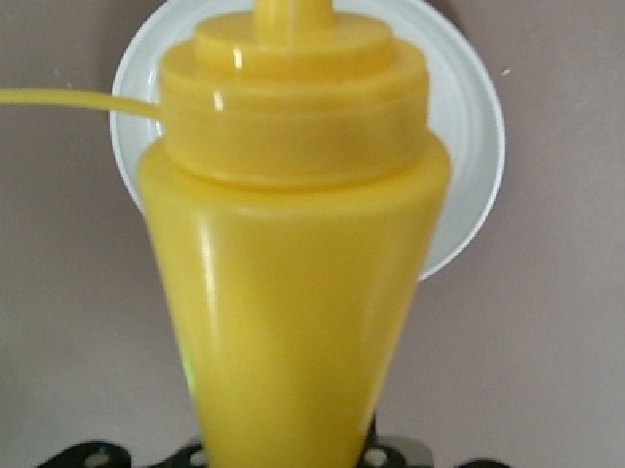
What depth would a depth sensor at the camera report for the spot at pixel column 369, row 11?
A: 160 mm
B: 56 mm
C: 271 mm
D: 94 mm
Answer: C: 271 mm
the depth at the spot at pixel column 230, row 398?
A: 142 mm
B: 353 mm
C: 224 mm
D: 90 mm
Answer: D: 90 mm
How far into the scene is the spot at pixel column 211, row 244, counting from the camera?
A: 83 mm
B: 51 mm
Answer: A: 83 mm
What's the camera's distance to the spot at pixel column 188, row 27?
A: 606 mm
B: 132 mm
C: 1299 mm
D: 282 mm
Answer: D: 282 mm
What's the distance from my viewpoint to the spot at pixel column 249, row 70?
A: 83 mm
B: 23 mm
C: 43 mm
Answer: A: 83 mm
